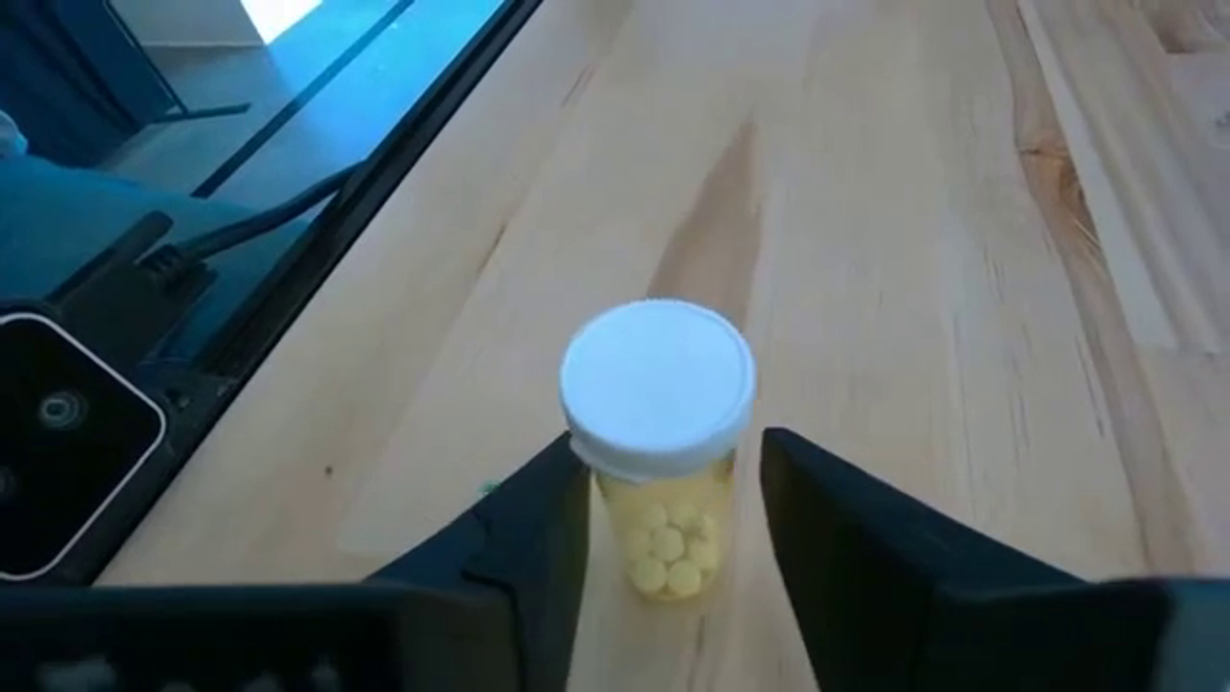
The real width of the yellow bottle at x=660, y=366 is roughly 0.021m.
